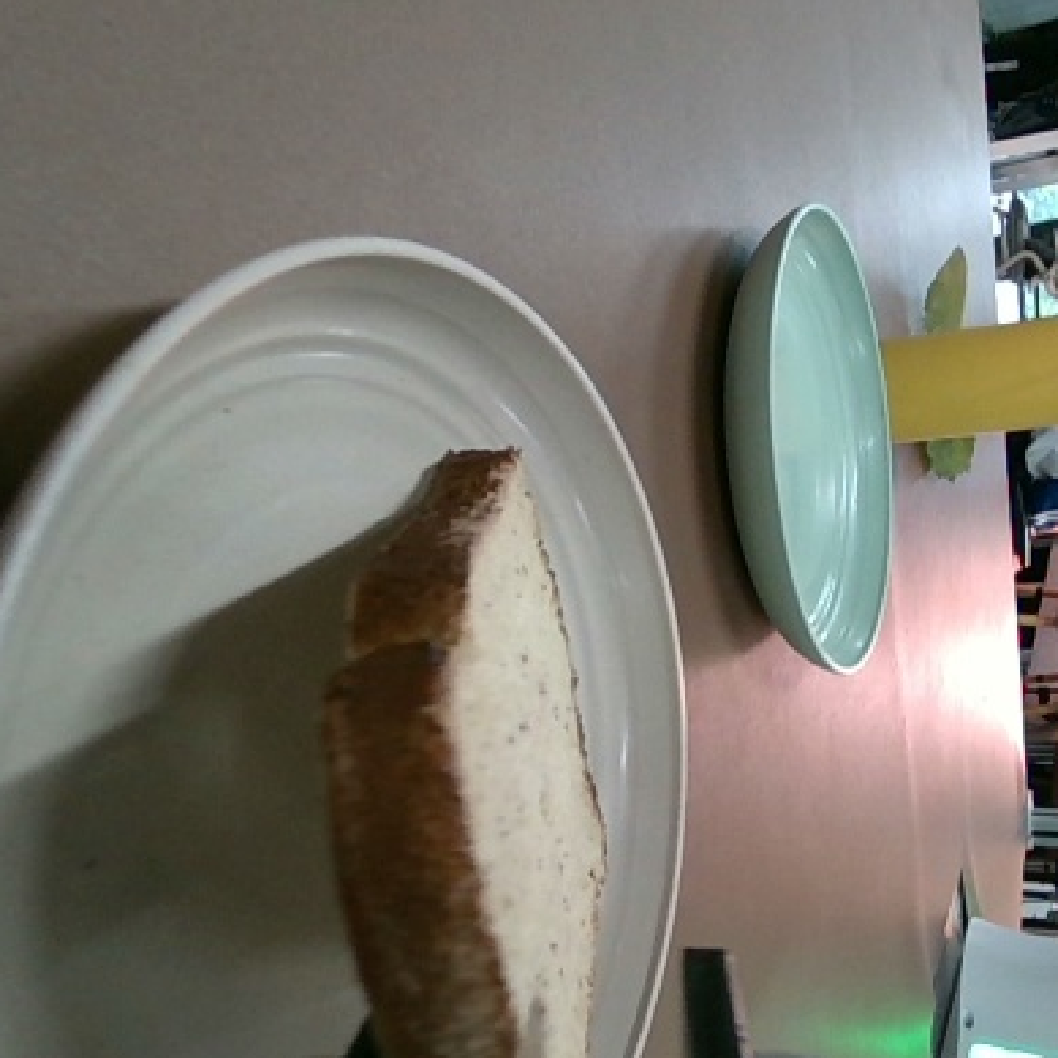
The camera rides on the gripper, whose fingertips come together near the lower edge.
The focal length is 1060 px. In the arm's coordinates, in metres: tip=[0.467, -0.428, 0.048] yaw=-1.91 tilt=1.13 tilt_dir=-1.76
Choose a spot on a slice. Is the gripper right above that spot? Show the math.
Slice: at (477, 844)
Going straight down, the gripper lands at: (325, 973)
Gap right in the image ≈ -0.062 m, ignoring height (the point only appears right of the landing spot because of the viewpoint)
Gap up in the image ≈ 0.038 m
Image right, in the arm's axes = (cos(yaw), sin(yaw)) = (cos(-1.91), sin(-1.91)) = (-0.333, -0.943)
Image up, in the arm's axes = (-sin(yaw), cos(yaw)) = (0.943, -0.333)
Move = gap right × image right + gap up × image up = -0.062 × (-0.333, -0.943) + 0.038 × (0.943, -0.333) = (0.056, 0.046) m
Goal = tip + move = (0.467, -0.428) + (0.056, 0.046) = (0.523, -0.382) m
Length of the move = √(0.056² + 0.046²) = 0.072 m
Lined up (within 0.02 m)? 0.072 ≥ 0.02, so no
